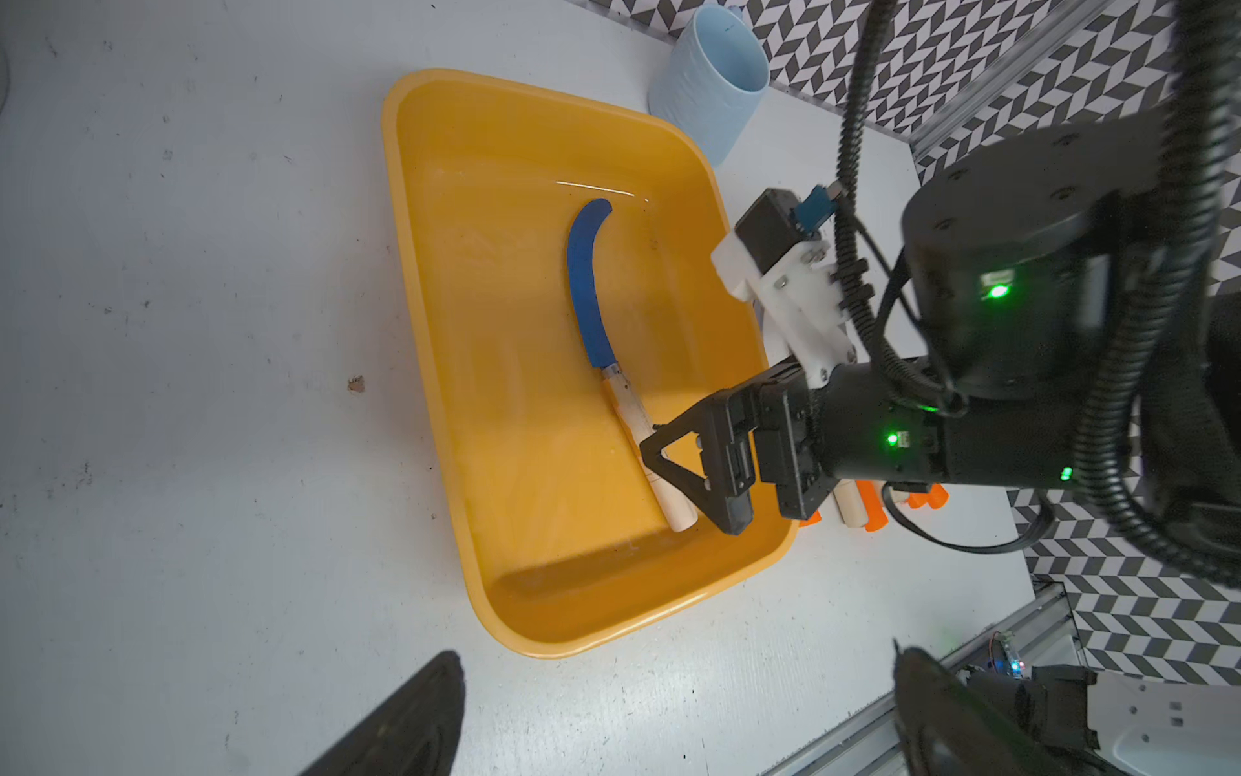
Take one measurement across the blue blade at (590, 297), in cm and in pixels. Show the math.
Actual size ≈ 13.8 cm
Opposite edges: (588, 203), (593, 366)
Size in the image = sqrt((593 - 588)^2 + (366 - 203)^2) = 163 px
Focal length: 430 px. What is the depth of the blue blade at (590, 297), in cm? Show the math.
Depth = focal length * actual size / size in the image = 430 * 13.8 / 163 = 36.4 cm
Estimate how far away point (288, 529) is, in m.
0.250
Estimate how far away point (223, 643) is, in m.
0.227
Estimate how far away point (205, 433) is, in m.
0.242
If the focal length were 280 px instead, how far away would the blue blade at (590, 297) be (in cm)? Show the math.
Depth = focal length * actual size / size in the image = 280 * 13.8 / 163 = 23.7 cm
